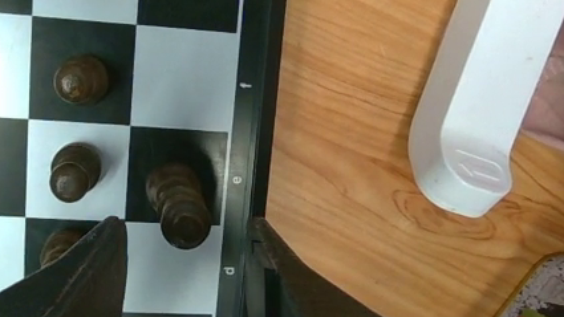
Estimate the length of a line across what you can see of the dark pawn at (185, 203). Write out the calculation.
Actual span ≈ 1.3 cm
Endpoints: (158, 213), (202, 198)
Apparent span = √((202 − 158)² + (213 − 198)²) = 46 px
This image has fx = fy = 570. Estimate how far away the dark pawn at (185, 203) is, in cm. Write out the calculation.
Distance = focal length × actual span ÷ apparent span = 570 × 1.3 ÷ 46 = 16.1 cm
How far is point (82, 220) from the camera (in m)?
0.185
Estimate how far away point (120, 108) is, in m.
0.180
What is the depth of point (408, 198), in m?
0.216
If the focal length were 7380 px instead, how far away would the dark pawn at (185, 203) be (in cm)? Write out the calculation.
Distance = focal length × actual span ÷ apparent span = 7380 × 1.3 ÷ 46 = 208.6 cm
